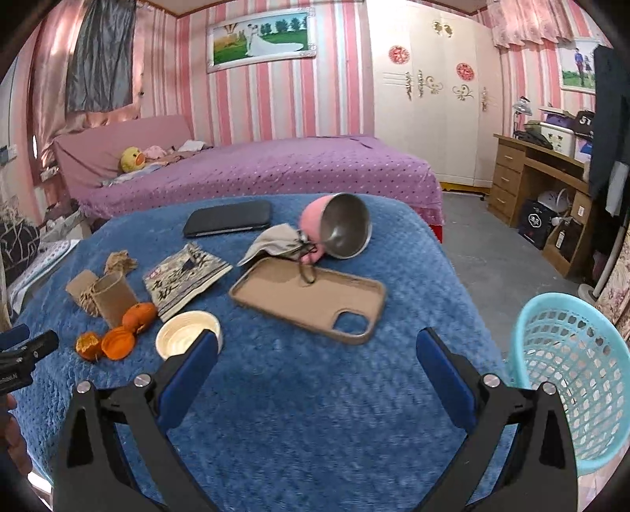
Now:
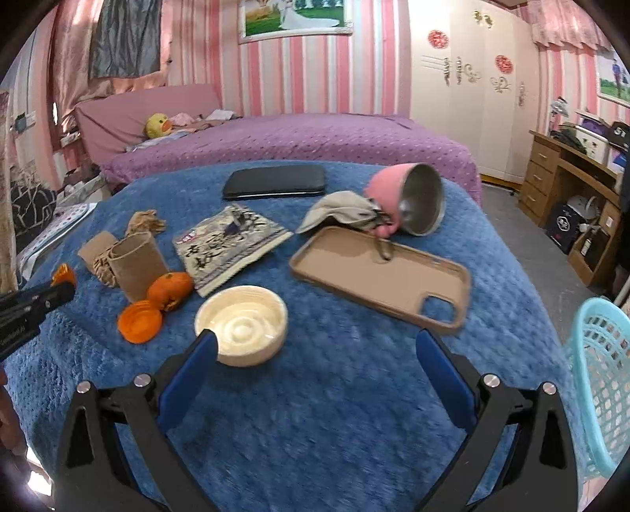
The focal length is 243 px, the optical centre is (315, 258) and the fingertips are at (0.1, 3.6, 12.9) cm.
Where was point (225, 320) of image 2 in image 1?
[178, 339]
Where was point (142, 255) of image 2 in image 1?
[116, 290]
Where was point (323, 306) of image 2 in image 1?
[253, 325]
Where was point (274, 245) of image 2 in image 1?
[218, 278]
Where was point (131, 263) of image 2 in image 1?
[108, 297]
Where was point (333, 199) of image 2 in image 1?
[269, 234]
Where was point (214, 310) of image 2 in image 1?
[170, 332]
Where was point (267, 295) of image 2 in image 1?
[207, 318]
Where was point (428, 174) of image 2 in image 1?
[352, 202]
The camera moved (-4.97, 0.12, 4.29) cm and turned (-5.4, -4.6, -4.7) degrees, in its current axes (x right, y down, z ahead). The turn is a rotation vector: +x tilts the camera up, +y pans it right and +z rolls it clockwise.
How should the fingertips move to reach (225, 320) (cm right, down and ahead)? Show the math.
Same point in image 1: (178, 339)
Lens distortion: too large to triangulate
Depth ≈ 15.4 cm
Right of the camera ≈ -6.1 cm
Down from the camera ≈ 4.2 cm
Offset = (right, down, depth) - fingertips = (-6.1, 4.2, 15.4) - (0.1, 3.6, 12.9) = (-6.2, 0.6, 2.5) cm
If I closed now, would that point be between the fingertips? no
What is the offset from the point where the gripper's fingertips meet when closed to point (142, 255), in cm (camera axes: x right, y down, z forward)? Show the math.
Same point in image 1: (116, 290)
Lens distortion: too large to triangulate
Depth ≈ 15.9 cm
Right of the camera ≈ -13.9 cm
Down from the camera ≈ -0.3 cm
Offset = (right, down, depth) - fingertips = (-13.9, -0.3, 15.9) - (0.1, 3.6, 12.9) = (-14.0, -3.9, 3.0) cm
If I closed now, would that point be between the fingertips? no
